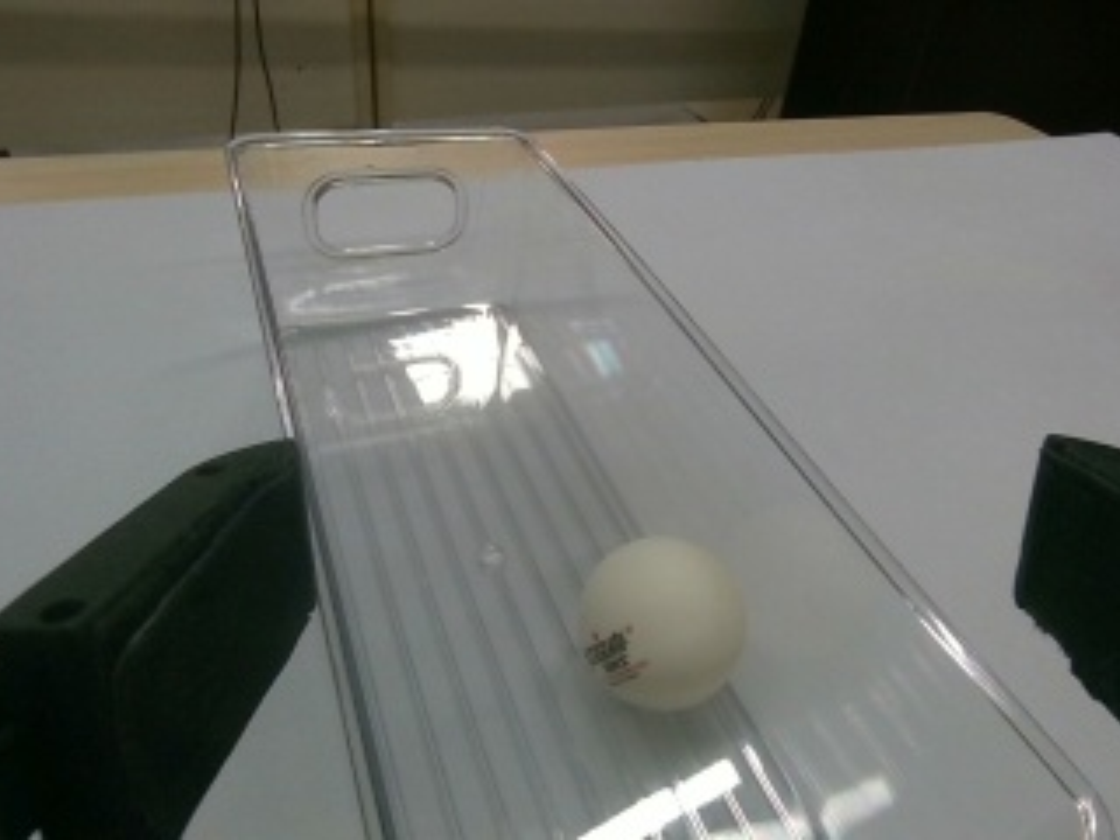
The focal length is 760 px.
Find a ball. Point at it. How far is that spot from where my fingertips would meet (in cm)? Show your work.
Where the fingertips would meet: at (657, 463), depth: about 11.2 cm
Ball: at (659, 621), depth: about 16.6 cm
Ahead = object depth - fingertip depth = 16.6 - 11.2 = 5.4 cm
Right of the fingertips: about 0.6 cm
Down from the fingertips: about 3.8 cm
Distance = sqrt(ahead^2 + right^2 + down^2) = sqrt(5.4^2 + 0.6^2 + 3.8^2) = 6.6 cm
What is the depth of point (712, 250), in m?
0.368
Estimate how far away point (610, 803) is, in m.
0.171
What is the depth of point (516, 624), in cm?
20.2
